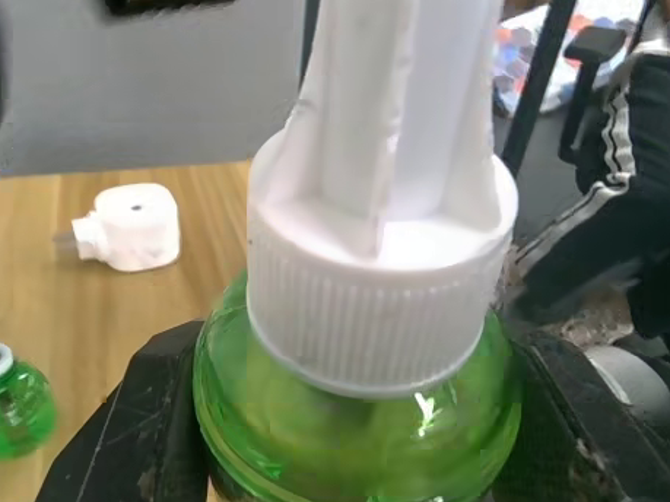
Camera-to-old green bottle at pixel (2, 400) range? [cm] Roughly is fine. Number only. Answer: 23
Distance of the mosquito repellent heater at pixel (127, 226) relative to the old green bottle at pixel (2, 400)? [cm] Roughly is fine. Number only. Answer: 15
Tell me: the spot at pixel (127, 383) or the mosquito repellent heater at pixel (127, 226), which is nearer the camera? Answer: spot at pixel (127, 383)
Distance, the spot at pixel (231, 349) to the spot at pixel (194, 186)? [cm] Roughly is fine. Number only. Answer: 45
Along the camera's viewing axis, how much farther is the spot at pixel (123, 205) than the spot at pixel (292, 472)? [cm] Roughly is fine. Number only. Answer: 31
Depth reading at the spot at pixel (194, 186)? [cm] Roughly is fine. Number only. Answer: 50
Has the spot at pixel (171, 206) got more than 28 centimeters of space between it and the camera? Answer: yes
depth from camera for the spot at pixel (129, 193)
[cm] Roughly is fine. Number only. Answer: 38
